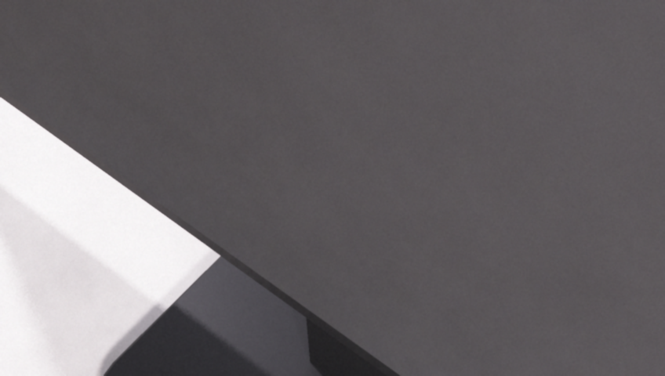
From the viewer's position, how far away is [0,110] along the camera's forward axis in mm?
810

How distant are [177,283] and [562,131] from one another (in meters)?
0.39

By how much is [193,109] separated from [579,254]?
0.19 m

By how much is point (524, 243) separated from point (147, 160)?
0.24 m

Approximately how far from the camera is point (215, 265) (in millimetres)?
732

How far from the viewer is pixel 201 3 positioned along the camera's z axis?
48.3 cm

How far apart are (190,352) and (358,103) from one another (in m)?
0.28

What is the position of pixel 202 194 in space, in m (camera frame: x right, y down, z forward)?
(-0.060, 0.003, 0.609)

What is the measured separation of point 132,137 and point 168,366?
14.2cm

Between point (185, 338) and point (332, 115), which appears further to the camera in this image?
point (185, 338)

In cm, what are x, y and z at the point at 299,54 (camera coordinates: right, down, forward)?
(-1.2, -4.7, 46.0)

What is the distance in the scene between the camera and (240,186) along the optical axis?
0.57 meters

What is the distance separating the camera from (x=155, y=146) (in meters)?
0.61

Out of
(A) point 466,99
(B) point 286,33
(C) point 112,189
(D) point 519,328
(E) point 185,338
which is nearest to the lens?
(A) point 466,99

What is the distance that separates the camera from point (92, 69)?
595 millimetres

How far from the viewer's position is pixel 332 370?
2.234 feet

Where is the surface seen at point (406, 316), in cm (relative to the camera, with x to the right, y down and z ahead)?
(3.1, 5.4, 55.0)

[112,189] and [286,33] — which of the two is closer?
[286,33]

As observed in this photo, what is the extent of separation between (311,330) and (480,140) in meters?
0.26

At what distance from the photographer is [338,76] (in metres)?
0.45

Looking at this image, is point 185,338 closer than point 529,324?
No

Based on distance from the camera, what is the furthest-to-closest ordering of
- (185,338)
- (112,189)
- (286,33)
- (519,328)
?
(112,189) > (185,338) > (519,328) > (286,33)

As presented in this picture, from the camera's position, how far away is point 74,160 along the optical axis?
787 mm
